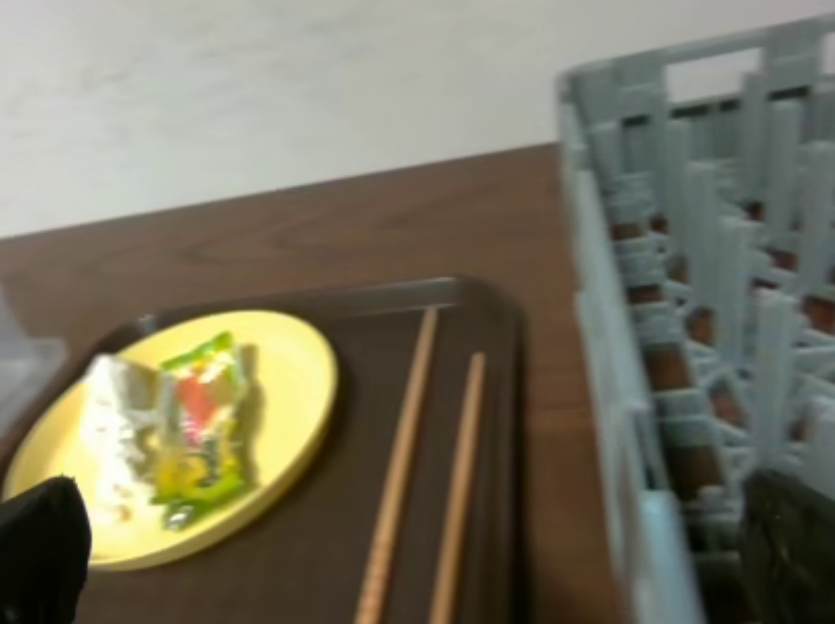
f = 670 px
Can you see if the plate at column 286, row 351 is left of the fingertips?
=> Yep
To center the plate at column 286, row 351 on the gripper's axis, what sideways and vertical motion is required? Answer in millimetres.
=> left 71, then down 130
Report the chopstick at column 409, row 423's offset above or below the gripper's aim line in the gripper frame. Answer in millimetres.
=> down 130
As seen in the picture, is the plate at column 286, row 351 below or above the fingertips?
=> Above
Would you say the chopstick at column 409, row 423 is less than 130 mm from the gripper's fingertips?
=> Nope
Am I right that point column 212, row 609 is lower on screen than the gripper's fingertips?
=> Yep
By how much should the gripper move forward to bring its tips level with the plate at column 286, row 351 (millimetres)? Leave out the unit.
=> 279
